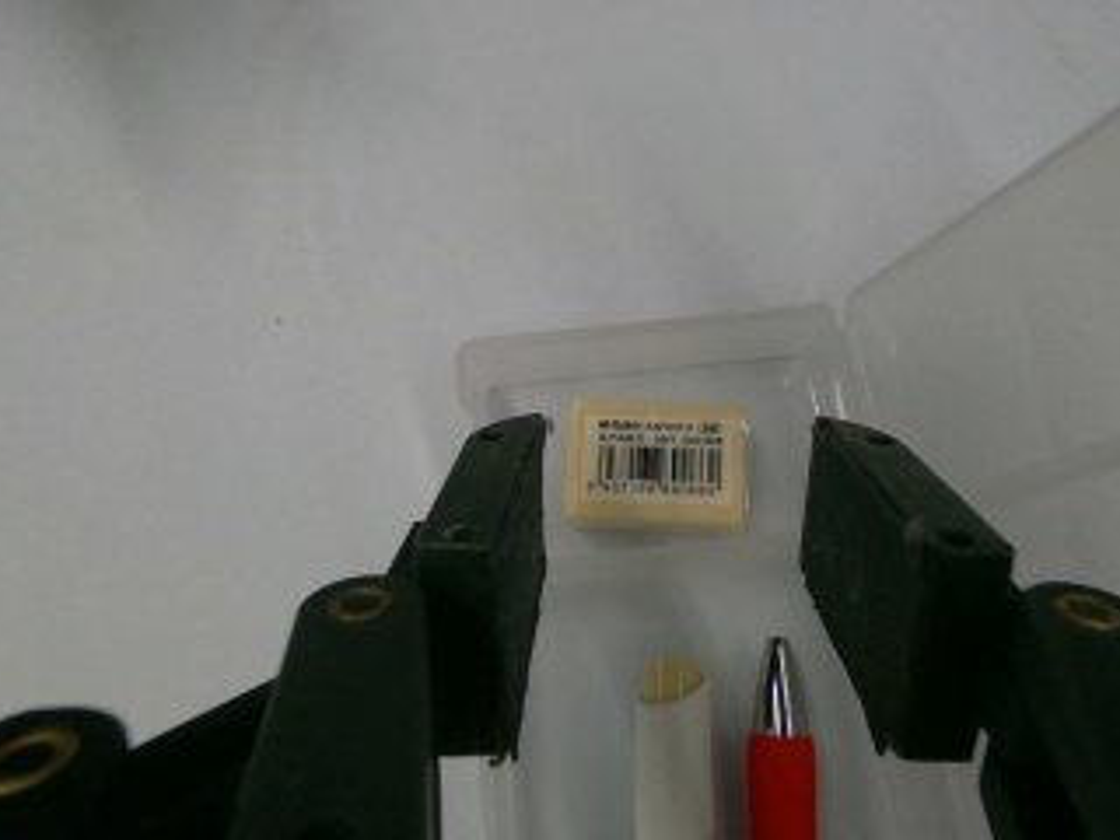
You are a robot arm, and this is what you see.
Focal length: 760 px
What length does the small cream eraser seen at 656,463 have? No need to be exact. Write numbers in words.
three centimetres
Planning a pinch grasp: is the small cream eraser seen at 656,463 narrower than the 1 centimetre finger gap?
no
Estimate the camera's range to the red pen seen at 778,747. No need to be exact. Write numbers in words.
thirteen centimetres
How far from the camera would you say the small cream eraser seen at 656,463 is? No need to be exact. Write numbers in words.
fourteen centimetres
